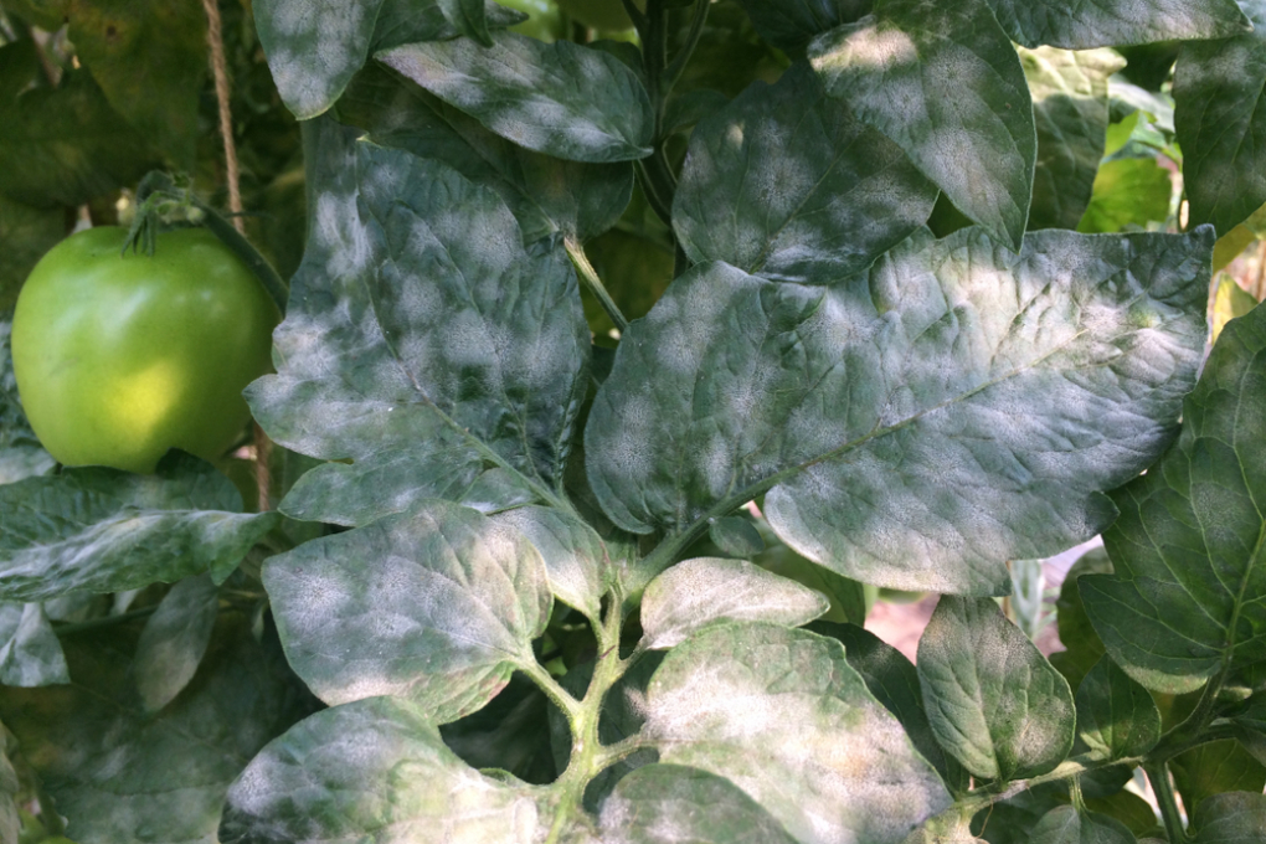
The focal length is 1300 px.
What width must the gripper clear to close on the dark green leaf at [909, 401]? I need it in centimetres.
I'd put it at 7.0 cm.
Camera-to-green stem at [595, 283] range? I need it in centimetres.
The depth is 31.4 cm.
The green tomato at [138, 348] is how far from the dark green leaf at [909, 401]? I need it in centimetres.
It comes to 20.8 cm.
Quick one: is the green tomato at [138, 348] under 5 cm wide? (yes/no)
No
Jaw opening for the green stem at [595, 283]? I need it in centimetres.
Maybe 0.4 cm.
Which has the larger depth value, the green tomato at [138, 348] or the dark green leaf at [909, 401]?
Probably the green tomato.
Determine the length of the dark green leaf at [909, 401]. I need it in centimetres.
About 12.8 cm.
